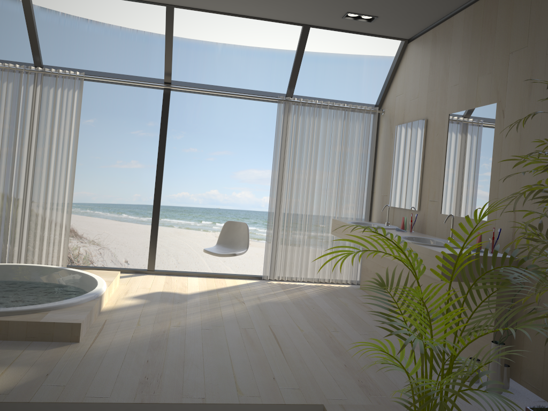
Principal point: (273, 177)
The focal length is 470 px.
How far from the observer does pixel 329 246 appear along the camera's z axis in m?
5.47

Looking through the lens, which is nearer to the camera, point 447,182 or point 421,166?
point 447,182

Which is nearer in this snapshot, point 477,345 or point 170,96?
point 477,345

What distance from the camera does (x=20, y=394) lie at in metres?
2.28

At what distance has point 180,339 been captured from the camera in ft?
10.6

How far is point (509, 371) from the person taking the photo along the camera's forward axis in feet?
9.41

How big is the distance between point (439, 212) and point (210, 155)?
12.0m

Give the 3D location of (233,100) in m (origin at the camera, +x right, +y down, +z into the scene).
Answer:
(-1.33, -2.51, 15.60)

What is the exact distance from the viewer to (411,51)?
4.95 metres

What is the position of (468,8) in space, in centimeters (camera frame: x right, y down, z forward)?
(162, -140, 393)

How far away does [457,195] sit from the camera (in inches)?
152

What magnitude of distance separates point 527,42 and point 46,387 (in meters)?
3.54

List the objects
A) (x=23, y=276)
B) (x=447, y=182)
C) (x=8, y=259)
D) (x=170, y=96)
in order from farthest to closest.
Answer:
(x=170, y=96) → (x=8, y=259) → (x=23, y=276) → (x=447, y=182)

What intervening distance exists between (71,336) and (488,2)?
3834mm

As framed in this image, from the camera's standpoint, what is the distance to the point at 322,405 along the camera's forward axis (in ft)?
8.05

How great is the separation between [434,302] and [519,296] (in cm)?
178

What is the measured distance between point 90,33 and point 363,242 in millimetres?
12799

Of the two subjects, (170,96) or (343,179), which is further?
(170,96)

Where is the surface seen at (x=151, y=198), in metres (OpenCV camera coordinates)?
(-3.91, 0.69, 15.14)

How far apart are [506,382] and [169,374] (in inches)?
79.0

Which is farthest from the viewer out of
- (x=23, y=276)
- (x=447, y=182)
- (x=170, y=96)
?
(x=170, y=96)

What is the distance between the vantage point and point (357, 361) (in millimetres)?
3118

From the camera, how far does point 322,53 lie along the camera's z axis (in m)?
15.6
